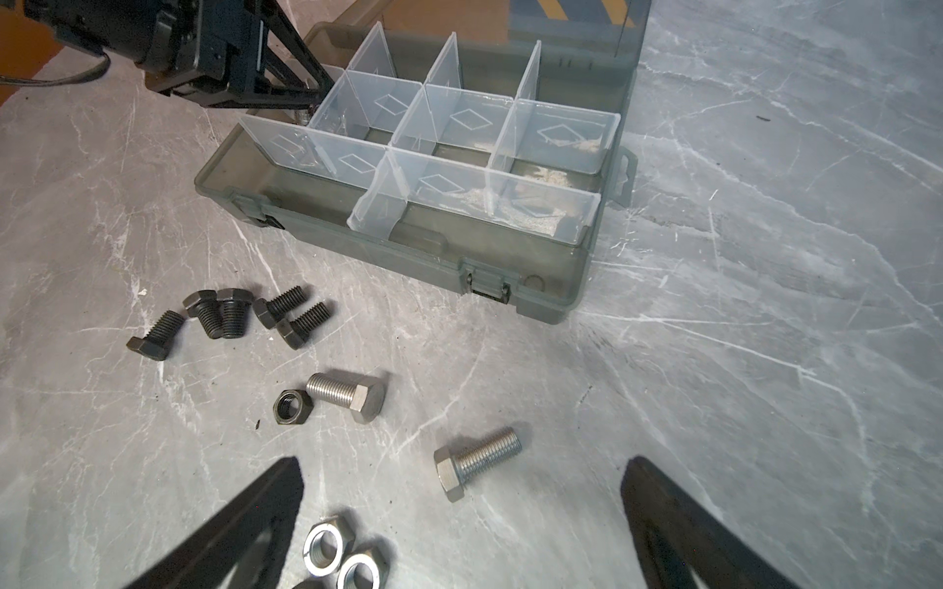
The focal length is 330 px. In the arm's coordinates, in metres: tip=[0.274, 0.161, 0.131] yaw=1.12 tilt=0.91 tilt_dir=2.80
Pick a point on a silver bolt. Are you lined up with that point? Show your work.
Silver bolt: pixel (351, 395)
Where the gripper would land if it went straight down: (483, 462)
Error right in the picture ≈ -0.082 m
Error up in the picture ≈ 0.036 m
Picture right, in the arm's axes = (cos(yaw), sin(yaw)) = (cos(1.12), sin(1.12)) = (0.436, 0.900)
Picture up, in the arm's axes = (-sin(yaw), cos(yaw)) = (-0.900, 0.436)
Move = error right · picture right + error up · picture up = -0.082 · (0.436, 0.900) + 0.036 · (-0.900, 0.436) = (-0.068, -0.058) m
Goal = tip + move = (0.274, 0.161) + (-0.068, -0.058) = (0.206, 0.103) m
Length of the move = √((-0.068)² + (-0.058)²) = 0.089 m
Lined up (within 0.02 m)? 0.089 ≥ 0.02, so no
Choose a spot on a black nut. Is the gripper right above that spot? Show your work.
Black nut: pixel (291, 406)
Where the gripper would land if it went straight down: (483, 462)
Error right in the picture ≈ -0.132 m
Error up in the picture ≈ 0.033 m
Picture right, in the arm's axes = (cos(yaw), sin(yaw)) = (cos(1.12), sin(1.12)) = (0.436, 0.900)
Picture up, in the arm's axes = (-sin(yaw), cos(yaw)) = (-0.900, 0.436)
Move = error right · picture right + error up · picture up = -0.132 · (0.436, 0.900) + 0.033 · (-0.900, 0.436) = (-0.087, -0.104) m
Goal = tip + move = (0.274, 0.161) + (-0.087, -0.104) = (0.187, 0.057) m
Length of the move = √((-0.087)² + (-0.104)²) = 0.136 m
Lined up (within 0.02 m)? 0.136 ≥ 0.02, so no
